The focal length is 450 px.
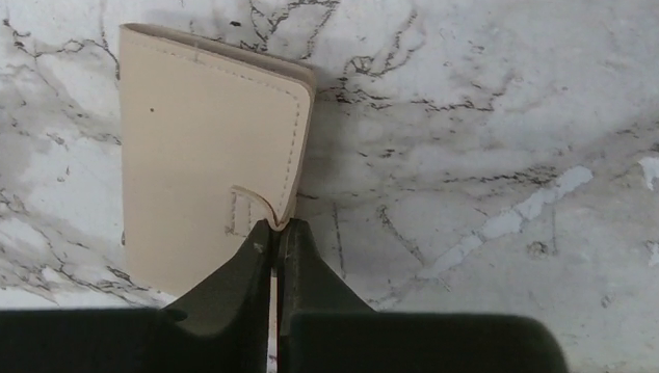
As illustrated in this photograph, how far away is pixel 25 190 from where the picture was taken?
0.22m

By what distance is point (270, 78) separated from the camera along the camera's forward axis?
12.5 centimetres

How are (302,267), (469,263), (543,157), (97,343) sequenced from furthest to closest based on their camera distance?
(469,263) > (543,157) > (302,267) > (97,343)

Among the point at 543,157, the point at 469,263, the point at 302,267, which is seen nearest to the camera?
the point at 302,267

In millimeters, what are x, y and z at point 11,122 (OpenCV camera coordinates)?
(-149, -30, 201)

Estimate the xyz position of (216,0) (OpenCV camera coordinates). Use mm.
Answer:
(-38, -62, 146)

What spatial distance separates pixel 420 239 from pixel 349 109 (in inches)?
1.97

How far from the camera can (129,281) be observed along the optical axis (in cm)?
21.5

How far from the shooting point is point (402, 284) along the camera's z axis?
0.539 ft

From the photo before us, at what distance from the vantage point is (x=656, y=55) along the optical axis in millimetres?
114

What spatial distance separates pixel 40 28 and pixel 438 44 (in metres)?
0.16

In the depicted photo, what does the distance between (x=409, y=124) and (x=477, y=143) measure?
0.02m

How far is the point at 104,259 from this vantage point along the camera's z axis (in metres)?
0.21

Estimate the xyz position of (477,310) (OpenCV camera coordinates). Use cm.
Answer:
(5.1, 4.2, 15.8)

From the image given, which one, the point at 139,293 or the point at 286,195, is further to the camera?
the point at 139,293

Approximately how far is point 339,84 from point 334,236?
2.19 inches

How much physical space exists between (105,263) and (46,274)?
0.164 ft

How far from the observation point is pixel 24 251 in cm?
23.6

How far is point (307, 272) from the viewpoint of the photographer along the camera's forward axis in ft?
0.32

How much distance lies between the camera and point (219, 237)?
0.16 m

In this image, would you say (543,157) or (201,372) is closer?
(201,372)

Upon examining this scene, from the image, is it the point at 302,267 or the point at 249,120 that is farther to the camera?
the point at 249,120

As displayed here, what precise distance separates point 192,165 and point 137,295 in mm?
106
